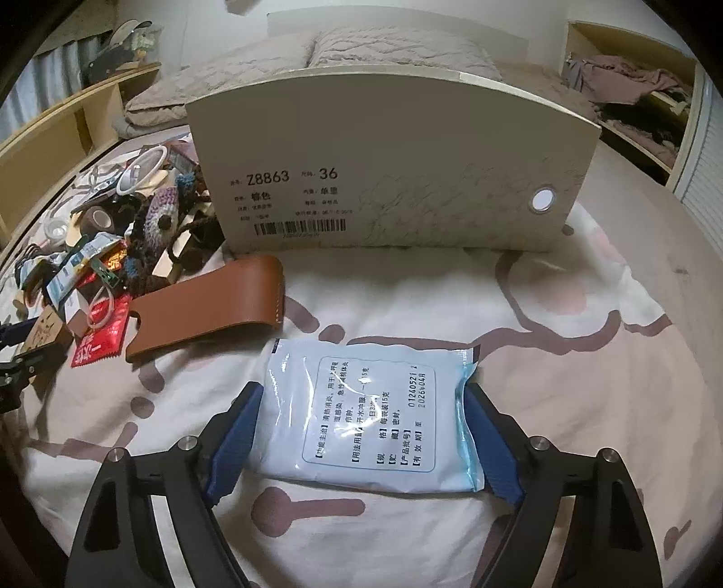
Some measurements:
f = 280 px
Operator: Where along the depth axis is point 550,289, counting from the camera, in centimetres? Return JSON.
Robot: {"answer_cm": 14.3}
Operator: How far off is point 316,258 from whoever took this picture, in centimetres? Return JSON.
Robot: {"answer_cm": 17.0}
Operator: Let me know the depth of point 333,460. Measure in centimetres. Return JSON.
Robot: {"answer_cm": 9.2}
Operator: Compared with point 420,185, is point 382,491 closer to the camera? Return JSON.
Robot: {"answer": true}
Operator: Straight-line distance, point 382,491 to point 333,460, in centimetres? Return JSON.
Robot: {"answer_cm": 2.3}
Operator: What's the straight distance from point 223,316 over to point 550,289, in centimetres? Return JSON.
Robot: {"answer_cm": 18.9}
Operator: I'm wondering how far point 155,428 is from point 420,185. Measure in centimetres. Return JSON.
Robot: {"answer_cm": 18.8}
